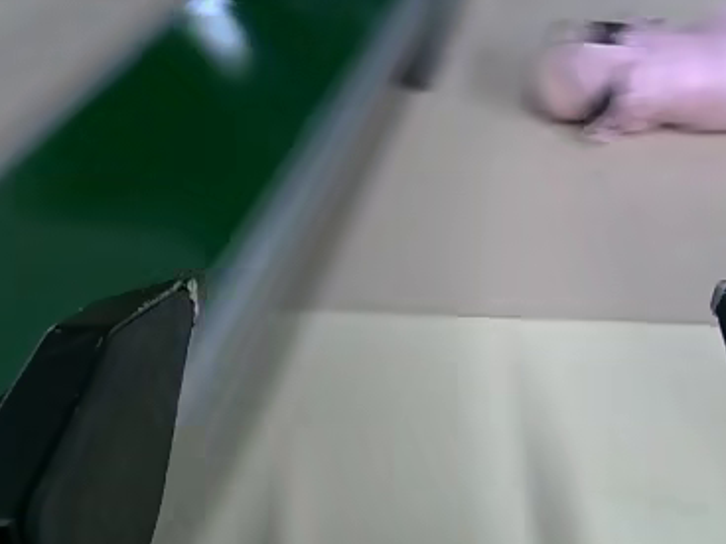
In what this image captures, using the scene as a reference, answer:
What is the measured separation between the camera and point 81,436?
0.07 metres

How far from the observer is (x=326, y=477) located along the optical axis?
23.5 centimetres

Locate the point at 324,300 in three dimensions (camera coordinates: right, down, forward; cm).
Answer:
(-1.4, 1.1, 29.2)

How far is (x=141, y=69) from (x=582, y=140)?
8.59 inches

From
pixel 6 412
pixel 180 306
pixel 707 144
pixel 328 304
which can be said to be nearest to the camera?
pixel 6 412

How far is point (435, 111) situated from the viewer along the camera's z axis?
395 millimetres

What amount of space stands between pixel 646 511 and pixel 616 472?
0.01 meters

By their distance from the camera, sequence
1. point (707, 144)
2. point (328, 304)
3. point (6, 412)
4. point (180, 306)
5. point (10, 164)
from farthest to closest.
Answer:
point (707, 144) → point (328, 304) → point (10, 164) → point (180, 306) → point (6, 412)

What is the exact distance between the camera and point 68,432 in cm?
6.7

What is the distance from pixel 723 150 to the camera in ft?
1.25

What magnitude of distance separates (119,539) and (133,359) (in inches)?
0.70

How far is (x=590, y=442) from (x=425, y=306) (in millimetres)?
80

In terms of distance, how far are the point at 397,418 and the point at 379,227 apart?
99mm

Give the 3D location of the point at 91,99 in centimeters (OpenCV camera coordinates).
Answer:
(-8.7, -5.6, 25.2)

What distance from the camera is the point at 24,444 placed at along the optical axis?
66 millimetres

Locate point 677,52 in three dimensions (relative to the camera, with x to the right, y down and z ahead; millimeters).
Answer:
(151, -106, 363)

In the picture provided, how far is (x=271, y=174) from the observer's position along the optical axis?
0.23 m

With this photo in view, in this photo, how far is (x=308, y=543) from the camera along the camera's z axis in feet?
0.72

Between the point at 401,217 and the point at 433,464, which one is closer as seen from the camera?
the point at 433,464

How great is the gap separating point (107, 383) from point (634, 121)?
1.145ft

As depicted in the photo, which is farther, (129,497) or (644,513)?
(644,513)

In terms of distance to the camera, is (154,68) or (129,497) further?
(154,68)

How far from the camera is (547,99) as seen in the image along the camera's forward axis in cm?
37.4
